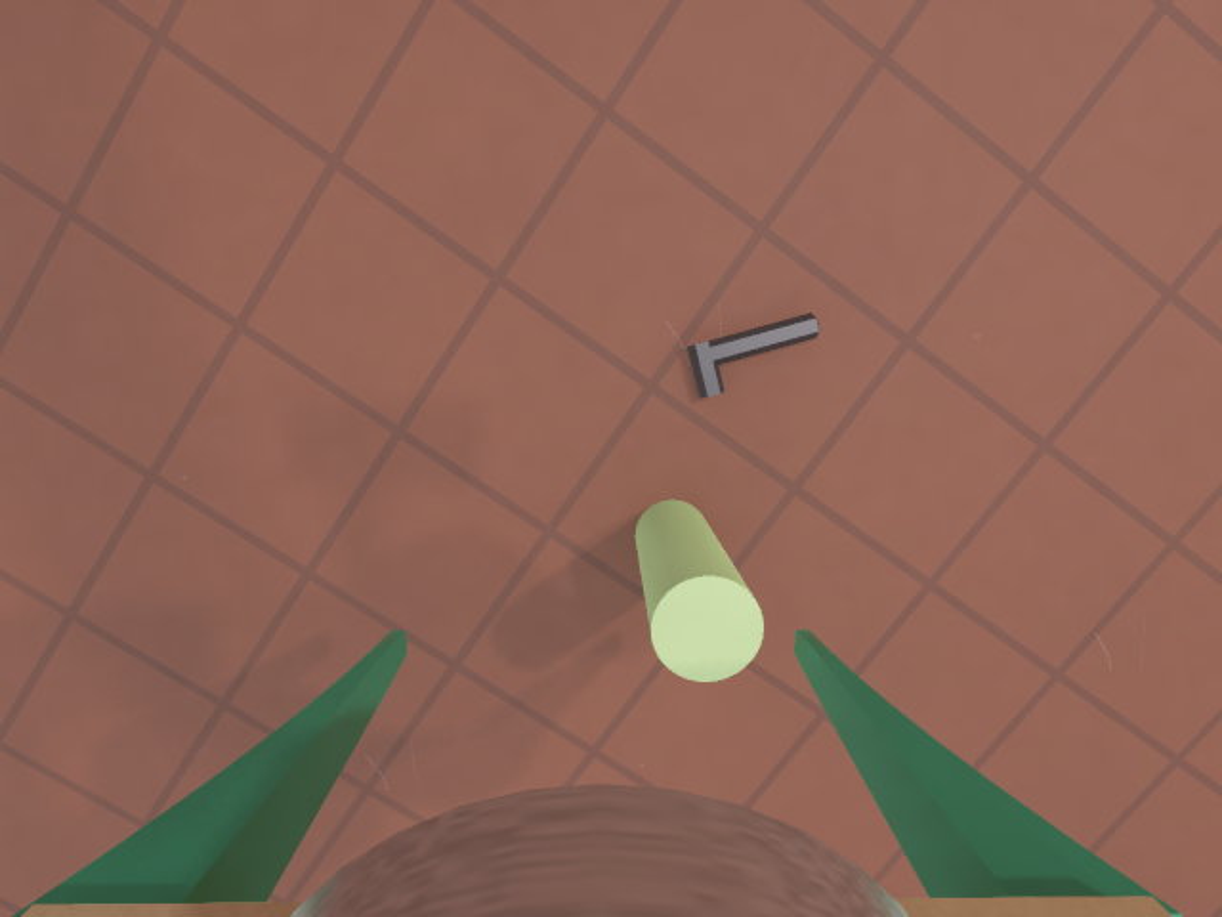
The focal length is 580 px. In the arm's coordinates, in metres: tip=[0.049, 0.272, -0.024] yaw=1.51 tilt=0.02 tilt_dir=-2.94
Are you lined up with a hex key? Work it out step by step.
Hex key: at (745, 346)
Where the gripper would land: (603, 551)
Error right in the picture ~ 0.043 m
Error up in the picture ~ 0.068 m
Picture right, in the arm's axes = (cos(yaw), sin(yaw)) = (cos(1.51), sin(1.51)) = (0.061, 0.998)
Picture up, in the arm's axes = (-sin(yaw), cos(yaw)) = (-0.998, 0.061)
Move = error right * picture right + error up * picture up = 0.043 * (0.061, 0.998) + 0.068 * (-0.998, 0.061) = (-0.065, 0.047) m
New position = tip + move = (0.049, 0.272) + (-0.065, 0.047) = (-0.016, 0.319) m
Distance to move = sqrt((-0.065)**2 + 0.047**2) = 0.080 m
Lined up (within 0.02 m)? 0.080 >= 0.02, so no
